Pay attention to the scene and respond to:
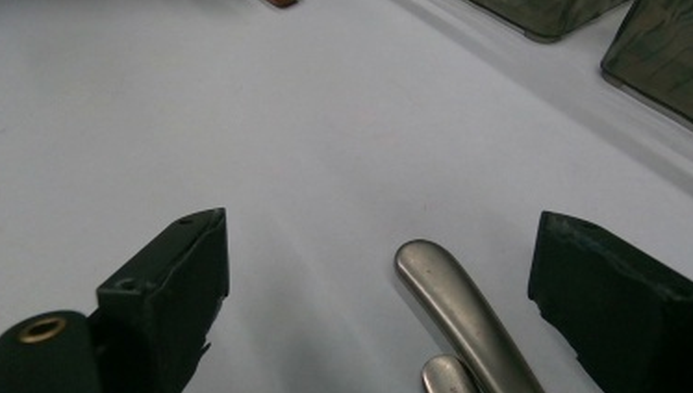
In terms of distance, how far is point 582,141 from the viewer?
0.157m

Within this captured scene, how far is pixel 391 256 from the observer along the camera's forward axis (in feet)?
0.430

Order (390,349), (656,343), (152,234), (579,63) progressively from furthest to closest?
1. (579,63)
2. (152,234)
3. (390,349)
4. (656,343)

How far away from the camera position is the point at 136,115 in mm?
178

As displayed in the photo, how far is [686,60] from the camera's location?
0.491ft

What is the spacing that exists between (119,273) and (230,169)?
97 millimetres

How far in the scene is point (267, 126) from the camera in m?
0.170

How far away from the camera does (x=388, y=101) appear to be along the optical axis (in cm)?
17.6

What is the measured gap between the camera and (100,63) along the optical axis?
0.667 feet

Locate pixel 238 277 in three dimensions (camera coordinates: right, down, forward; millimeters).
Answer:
(-35, 26, 129)

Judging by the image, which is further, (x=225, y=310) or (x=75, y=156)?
(x=75, y=156)

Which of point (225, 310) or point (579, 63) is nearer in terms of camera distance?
point (225, 310)

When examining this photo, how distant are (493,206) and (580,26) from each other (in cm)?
12.5

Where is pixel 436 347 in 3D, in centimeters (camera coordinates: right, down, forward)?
(2.5, 4.3, 11.4)

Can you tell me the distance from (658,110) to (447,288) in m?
0.124

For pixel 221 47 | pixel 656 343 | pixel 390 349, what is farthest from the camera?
pixel 221 47

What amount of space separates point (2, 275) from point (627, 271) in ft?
0.581

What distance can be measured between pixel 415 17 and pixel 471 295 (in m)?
0.155

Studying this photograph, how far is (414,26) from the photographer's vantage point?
0.208 meters

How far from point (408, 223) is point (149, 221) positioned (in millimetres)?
93

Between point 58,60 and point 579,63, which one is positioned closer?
point 579,63

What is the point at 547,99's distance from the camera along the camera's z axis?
6.76 inches

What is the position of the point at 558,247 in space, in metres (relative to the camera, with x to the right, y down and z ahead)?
(0.045, 0.011, 0.086)
